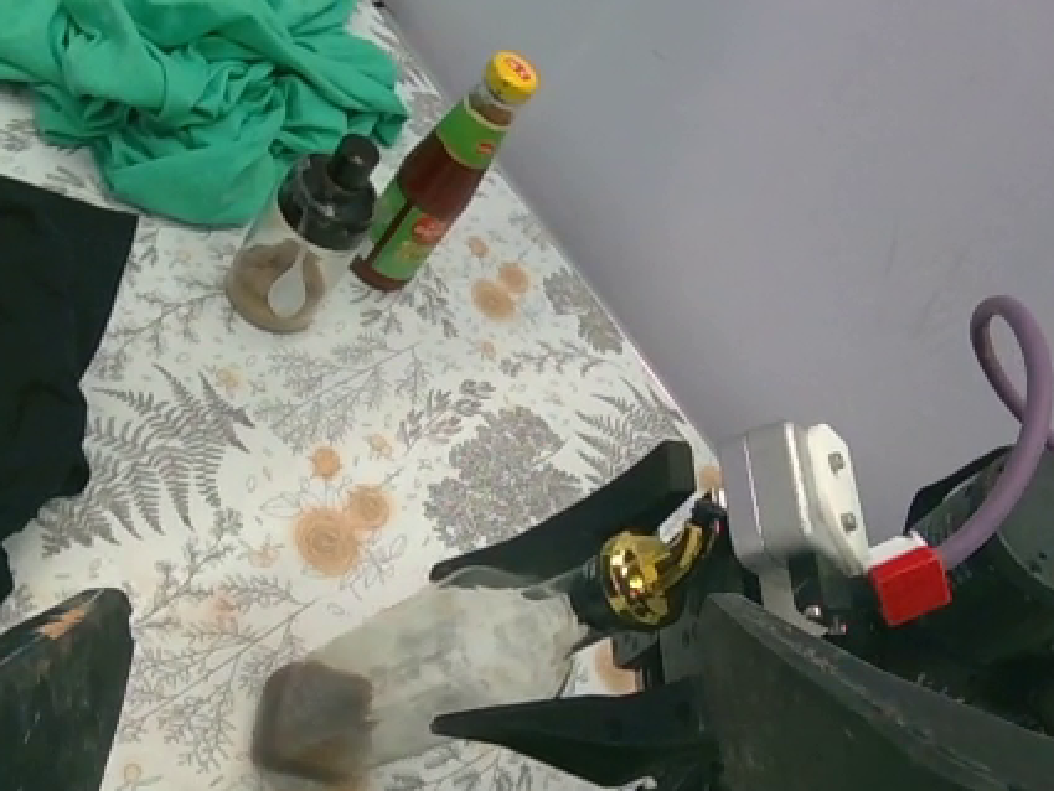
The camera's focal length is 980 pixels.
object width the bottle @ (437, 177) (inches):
1.9
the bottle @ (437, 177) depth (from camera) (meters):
0.628
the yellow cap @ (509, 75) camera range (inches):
22.7
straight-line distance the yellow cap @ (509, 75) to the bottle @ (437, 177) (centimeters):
8.0
